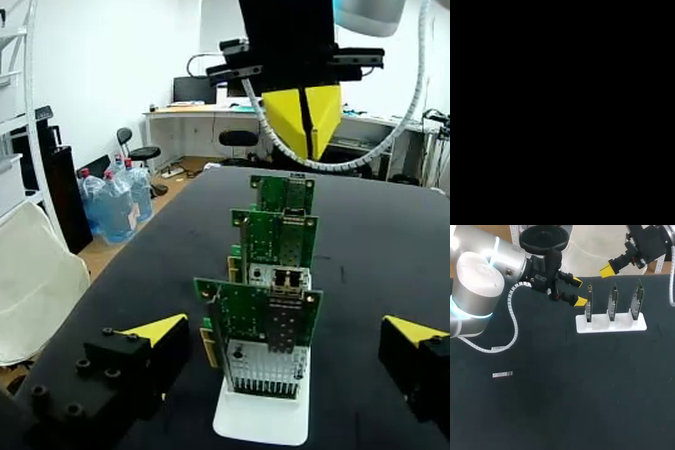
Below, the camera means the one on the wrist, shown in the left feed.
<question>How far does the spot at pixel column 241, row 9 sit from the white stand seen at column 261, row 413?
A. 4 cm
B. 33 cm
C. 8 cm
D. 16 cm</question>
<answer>B. 33 cm</answer>
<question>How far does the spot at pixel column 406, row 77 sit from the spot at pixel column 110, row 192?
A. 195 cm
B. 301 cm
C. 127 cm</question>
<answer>B. 301 cm</answer>
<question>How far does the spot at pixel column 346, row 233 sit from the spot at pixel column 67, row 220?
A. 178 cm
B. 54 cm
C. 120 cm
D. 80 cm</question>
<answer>A. 178 cm</answer>
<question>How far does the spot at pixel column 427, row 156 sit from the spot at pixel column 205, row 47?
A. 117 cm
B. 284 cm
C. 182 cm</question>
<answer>B. 284 cm</answer>
